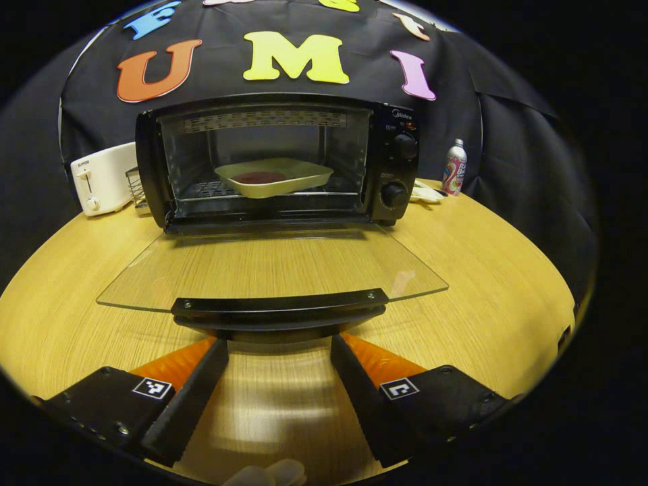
Q1. At which pixel can you see any tray, and how far away, in inches?
A1. (275, 177), 10.3in

Q2. Give the depth of point (330, 406) relative to the camera. Answer in inches.
A2. 3.8in

